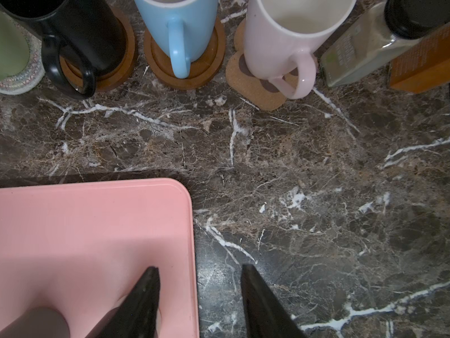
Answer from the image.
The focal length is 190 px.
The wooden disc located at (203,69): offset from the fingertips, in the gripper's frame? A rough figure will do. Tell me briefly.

Shift 1 centimeter right, 8 centimeters up and 22 centimeters forward.

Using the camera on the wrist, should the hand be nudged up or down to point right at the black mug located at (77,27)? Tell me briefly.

Up in the wrist-cam view.

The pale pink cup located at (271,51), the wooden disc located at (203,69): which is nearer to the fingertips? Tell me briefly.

Should be the pale pink cup.

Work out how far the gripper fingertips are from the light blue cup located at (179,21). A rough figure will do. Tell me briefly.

Around 18 centimeters to the light blue cup located at (179,21).

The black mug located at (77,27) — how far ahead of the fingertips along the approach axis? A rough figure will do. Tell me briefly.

Estimated 16 centimeters.

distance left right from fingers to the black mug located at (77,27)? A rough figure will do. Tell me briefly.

11 centimeters left, more or less.

